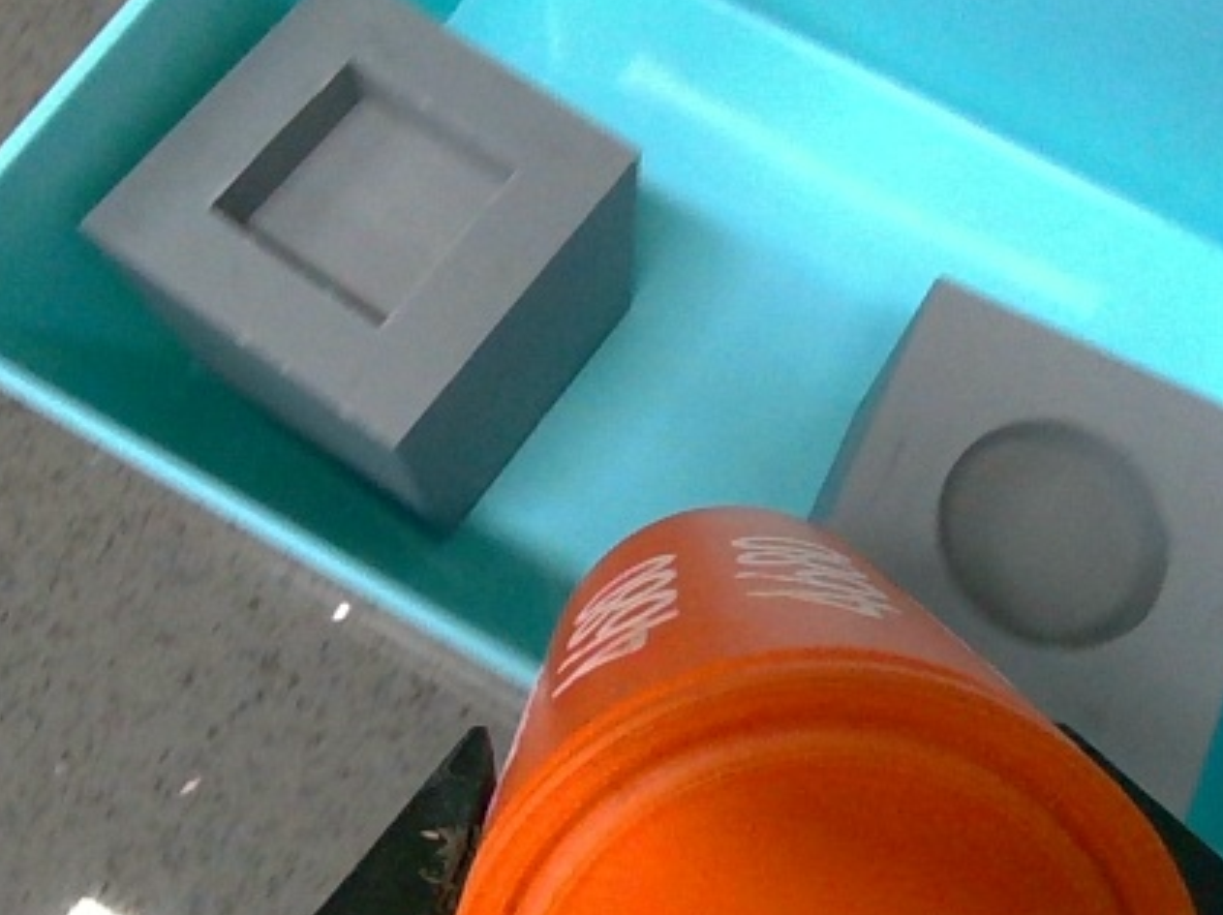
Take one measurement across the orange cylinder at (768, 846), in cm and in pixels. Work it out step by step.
Actual size ~ 3.9 cm
Edges: (483, 846), (1163, 846)
Apparent size = 1163 - 483 = 680 px
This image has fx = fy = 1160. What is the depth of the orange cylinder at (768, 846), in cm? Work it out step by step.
Distance from the camera = focal length * actual size / apparent size = 1160 * 3.9 / 680 = 6.7 cm
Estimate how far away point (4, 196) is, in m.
0.23
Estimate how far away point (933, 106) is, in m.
0.36
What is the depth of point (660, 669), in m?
0.07
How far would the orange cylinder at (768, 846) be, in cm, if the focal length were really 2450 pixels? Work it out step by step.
Distance from the camera = focal length * actual size / apparent size = 2450 * 3.9 / 680 = 14.1 cm
